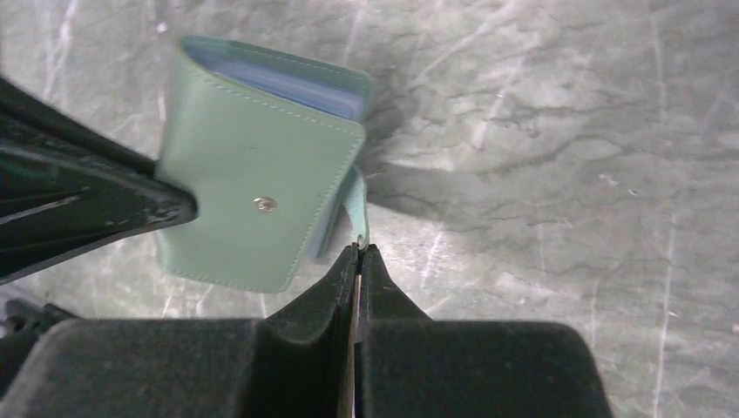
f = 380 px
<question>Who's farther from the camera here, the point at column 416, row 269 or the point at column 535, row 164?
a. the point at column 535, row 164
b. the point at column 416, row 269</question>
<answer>b. the point at column 416, row 269</answer>
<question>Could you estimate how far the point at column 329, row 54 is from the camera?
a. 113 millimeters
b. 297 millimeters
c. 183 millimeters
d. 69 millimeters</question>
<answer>c. 183 millimeters</answer>
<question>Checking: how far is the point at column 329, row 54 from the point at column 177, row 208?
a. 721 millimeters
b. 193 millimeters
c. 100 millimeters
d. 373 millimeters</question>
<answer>c. 100 millimeters</answer>
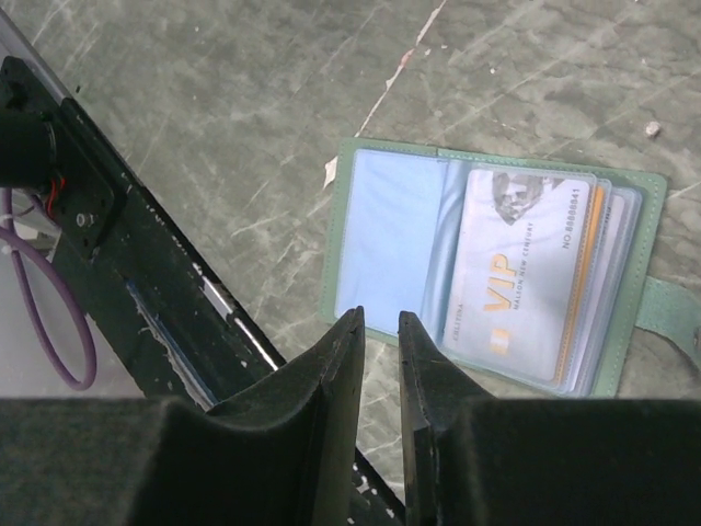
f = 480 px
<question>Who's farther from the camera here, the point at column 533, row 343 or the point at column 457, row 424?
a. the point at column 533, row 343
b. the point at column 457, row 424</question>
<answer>a. the point at column 533, row 343</answer>
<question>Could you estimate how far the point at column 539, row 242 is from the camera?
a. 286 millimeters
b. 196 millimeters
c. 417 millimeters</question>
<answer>b. 196 millimeters</answer>
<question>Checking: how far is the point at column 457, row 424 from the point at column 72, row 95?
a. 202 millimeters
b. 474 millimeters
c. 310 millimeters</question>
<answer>b. 474 millimeters</answer>
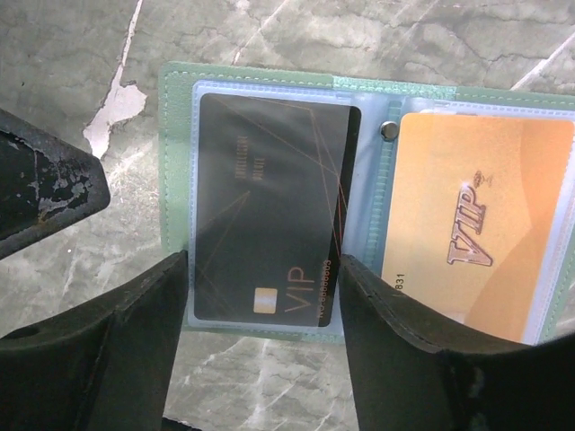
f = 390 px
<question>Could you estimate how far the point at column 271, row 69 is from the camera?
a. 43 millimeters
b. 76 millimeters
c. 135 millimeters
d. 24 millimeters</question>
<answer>c. 135 millimeters</answer>
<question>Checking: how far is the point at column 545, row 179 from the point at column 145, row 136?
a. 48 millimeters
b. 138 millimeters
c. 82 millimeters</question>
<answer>b. 138 millimeters</answer>
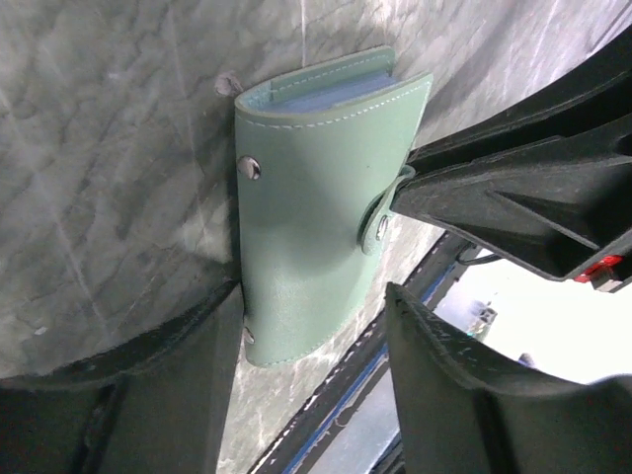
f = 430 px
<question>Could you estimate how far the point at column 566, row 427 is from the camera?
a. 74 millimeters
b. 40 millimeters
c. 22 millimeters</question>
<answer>b. 40 millimeters</answer>
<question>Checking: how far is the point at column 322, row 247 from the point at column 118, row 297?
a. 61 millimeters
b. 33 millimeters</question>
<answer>a. 61 millimeters</answer>
